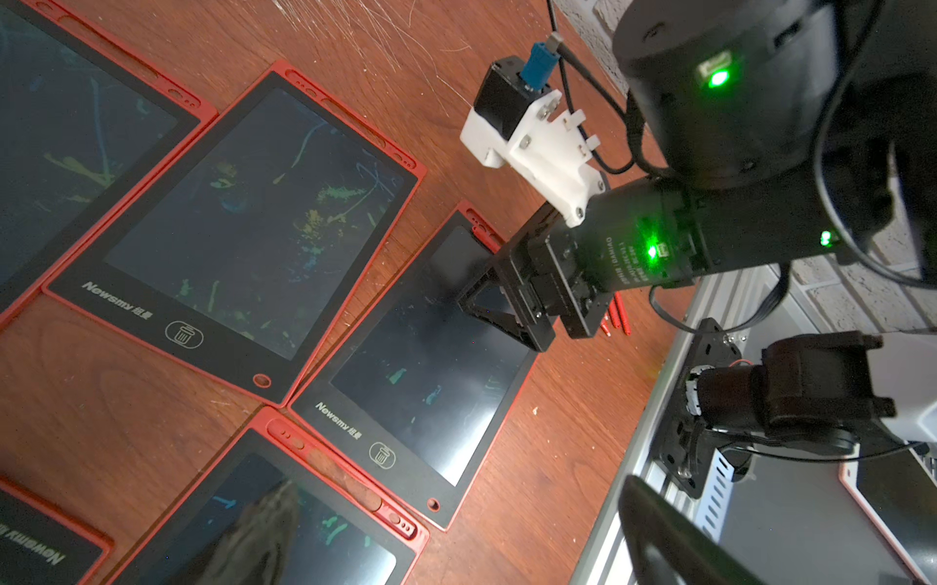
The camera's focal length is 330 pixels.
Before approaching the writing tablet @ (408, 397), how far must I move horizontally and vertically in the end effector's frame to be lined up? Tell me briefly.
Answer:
Move 4.1 cm left and 8.7 cm down.
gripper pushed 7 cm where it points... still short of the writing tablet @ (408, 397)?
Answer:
yes
